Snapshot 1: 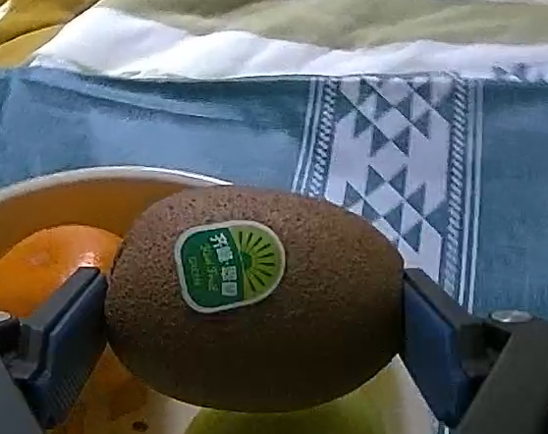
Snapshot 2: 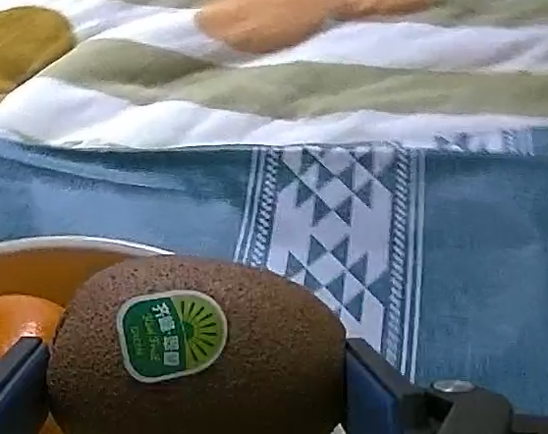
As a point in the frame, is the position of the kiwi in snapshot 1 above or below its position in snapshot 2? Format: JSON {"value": "above"}
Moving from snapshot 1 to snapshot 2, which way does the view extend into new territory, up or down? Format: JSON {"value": "up"}
